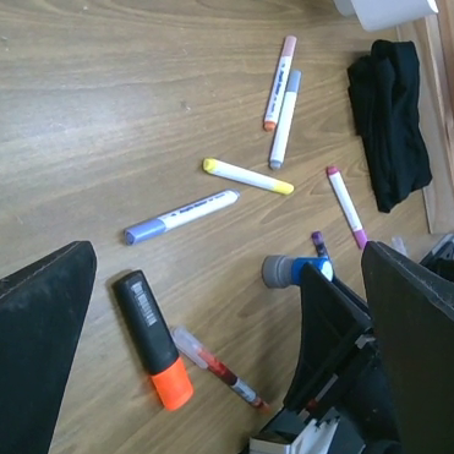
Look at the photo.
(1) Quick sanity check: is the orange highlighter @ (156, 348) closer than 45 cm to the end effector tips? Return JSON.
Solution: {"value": true}
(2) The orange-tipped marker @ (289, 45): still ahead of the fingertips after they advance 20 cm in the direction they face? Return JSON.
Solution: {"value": true}
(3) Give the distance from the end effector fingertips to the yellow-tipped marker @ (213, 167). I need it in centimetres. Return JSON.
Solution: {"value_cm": 27.2}
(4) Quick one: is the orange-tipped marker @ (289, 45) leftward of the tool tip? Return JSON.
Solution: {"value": false}
